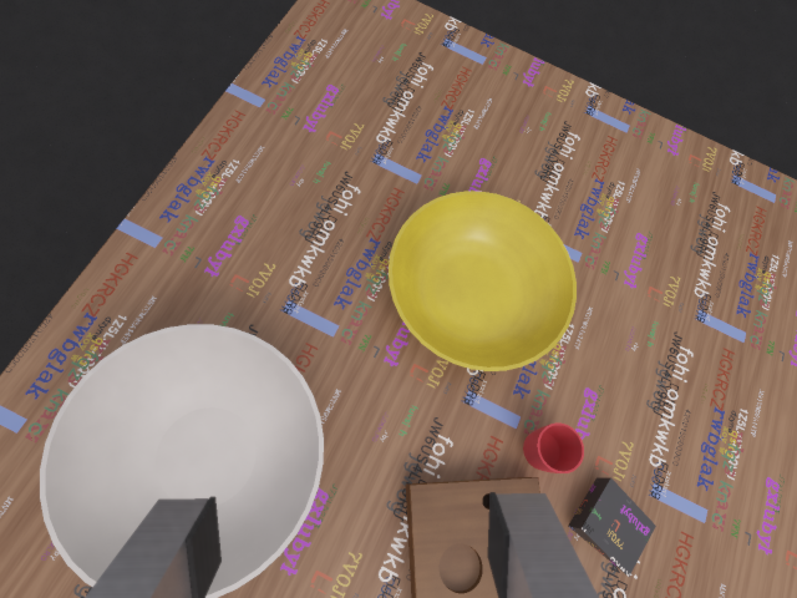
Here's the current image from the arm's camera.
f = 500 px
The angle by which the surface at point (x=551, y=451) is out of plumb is 90°.
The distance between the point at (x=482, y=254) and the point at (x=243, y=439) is 0.24 m.
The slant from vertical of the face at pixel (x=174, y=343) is 24°.
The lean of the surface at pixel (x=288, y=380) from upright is 25°.
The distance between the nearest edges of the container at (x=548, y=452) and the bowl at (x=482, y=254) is 0.05 m.
